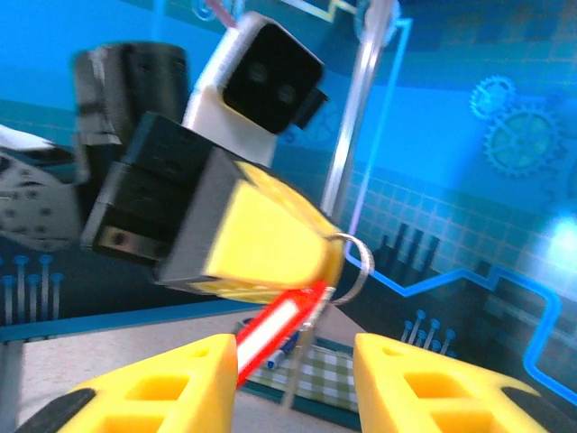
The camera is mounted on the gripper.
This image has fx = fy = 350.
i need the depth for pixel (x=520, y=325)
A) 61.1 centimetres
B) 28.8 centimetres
A) 61.1 centimetres

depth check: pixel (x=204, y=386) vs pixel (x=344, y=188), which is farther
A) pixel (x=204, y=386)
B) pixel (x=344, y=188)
B) pixel (x=344, y=188)

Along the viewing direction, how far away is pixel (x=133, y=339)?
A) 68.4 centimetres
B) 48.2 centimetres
A) 68.4 centimetres

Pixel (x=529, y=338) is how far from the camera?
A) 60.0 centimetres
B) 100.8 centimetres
A) 60.0 centimetres

